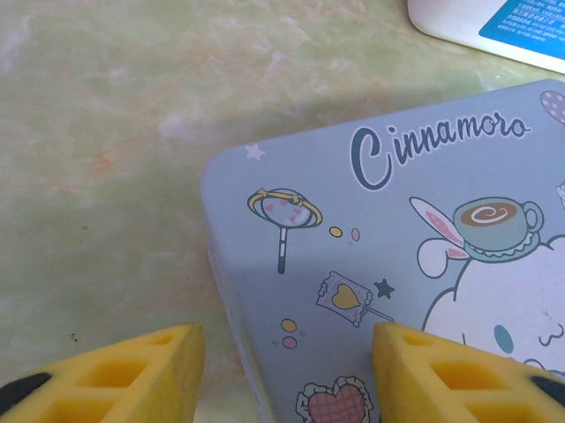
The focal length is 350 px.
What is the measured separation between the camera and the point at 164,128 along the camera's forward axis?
0.618 feet

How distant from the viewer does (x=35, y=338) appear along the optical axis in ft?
0.46

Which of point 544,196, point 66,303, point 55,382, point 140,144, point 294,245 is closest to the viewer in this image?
point 55,382

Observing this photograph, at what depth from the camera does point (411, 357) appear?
0.232 ft

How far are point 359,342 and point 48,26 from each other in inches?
9.20

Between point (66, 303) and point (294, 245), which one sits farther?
point (66, 303)

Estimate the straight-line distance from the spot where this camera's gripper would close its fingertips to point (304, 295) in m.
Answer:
0.008

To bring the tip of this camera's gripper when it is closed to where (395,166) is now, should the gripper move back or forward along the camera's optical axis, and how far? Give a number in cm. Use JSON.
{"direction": "forward", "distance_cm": 2.3}

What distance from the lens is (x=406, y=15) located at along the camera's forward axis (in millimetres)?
270

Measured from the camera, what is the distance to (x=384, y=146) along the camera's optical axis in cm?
12.0

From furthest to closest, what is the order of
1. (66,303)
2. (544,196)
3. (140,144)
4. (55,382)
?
(140,144) → (66,303) → (544,196) → (55,382)

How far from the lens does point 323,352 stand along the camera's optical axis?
0.297 ft

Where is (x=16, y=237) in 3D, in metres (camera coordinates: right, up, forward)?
(-0.119, -0.012, 0.153)

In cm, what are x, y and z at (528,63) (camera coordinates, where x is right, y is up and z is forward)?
(19.5, 11.8, 27.2)

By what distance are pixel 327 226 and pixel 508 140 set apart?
0.283 ft

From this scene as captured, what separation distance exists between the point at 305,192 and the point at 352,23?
202 millimetres

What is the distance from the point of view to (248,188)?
4.12 inches

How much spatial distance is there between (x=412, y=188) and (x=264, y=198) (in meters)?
0.05

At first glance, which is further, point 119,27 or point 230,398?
point 119,27

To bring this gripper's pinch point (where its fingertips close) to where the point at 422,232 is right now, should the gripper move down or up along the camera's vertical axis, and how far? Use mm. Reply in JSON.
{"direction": "up", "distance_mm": 23}

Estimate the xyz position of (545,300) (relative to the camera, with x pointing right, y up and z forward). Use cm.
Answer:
(8.5, -2.9, 11.1)

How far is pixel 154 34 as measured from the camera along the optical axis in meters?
0.21

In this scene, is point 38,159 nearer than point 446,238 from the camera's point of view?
No

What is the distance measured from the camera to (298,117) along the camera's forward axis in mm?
211

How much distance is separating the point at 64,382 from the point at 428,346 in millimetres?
73

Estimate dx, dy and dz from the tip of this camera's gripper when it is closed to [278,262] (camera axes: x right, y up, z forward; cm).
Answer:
(-0.2, 1.5, 0.2)

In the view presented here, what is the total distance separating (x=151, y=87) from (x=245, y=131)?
0.06 metres
